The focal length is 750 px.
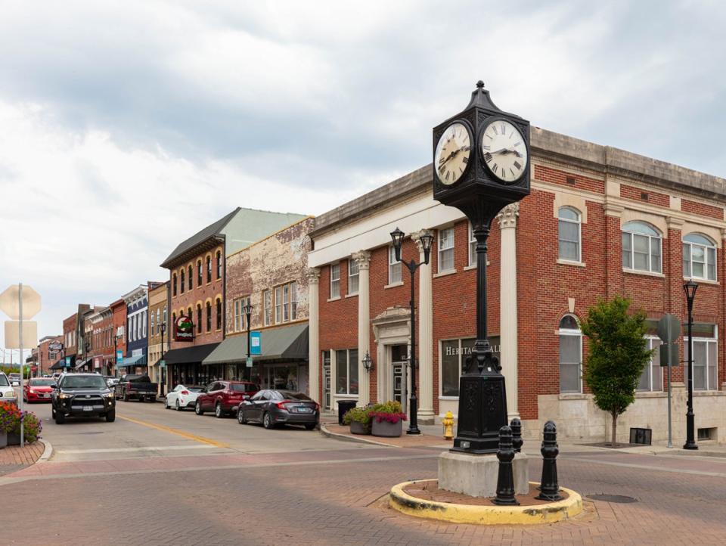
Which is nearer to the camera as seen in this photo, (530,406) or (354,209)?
(530,406)

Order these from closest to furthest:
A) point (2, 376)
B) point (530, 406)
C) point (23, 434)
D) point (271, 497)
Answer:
point (271, 497)
point (23, 434)
point (530, 406)
point (2, 376)

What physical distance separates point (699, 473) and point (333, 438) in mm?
10355

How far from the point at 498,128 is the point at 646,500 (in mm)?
5644

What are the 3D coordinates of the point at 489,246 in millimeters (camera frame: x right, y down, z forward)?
(3879, -799, 23031)

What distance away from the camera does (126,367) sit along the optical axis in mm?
68125

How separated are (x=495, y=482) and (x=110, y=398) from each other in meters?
18.8

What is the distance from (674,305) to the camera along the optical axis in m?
25.9

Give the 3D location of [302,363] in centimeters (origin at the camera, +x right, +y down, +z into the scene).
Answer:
(-281, 423, 3519)

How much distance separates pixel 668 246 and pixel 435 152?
17.6m

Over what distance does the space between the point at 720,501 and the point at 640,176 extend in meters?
16.4

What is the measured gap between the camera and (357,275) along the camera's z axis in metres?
30.3

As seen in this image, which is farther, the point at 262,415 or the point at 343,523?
the point at 262,415

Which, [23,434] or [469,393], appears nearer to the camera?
[469,393]

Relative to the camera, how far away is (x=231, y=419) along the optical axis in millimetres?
29672

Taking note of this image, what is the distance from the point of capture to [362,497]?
34.4ft

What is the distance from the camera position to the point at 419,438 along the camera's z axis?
67.9 feet

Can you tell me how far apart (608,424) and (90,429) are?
15.9m

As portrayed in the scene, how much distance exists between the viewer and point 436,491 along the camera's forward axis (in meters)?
9.80

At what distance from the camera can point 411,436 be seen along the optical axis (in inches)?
836

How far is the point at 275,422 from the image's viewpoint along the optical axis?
24094mm

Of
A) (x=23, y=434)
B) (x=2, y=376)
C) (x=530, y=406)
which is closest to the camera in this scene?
(x=23, y=434)

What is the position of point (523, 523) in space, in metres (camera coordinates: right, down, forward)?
(1.84, 2.87, 8.60)
